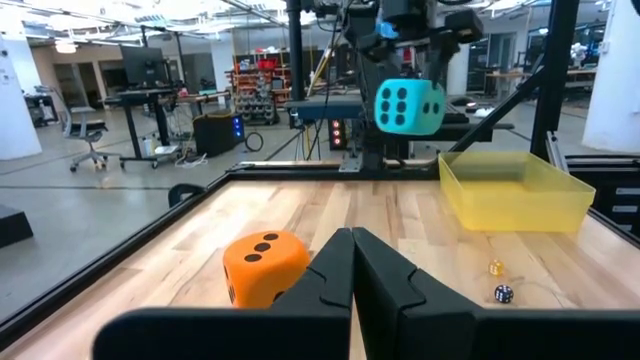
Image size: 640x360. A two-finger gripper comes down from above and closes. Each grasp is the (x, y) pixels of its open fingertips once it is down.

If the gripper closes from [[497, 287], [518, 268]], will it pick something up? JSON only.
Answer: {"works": false, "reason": "misses"}

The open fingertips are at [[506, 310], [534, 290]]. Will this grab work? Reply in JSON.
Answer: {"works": false, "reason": "slips"}

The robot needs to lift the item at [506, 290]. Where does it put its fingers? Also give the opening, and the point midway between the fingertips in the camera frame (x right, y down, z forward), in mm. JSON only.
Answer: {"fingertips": [[484, 291], [524, 302]], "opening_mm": 39, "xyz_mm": [201, 127, 357]}

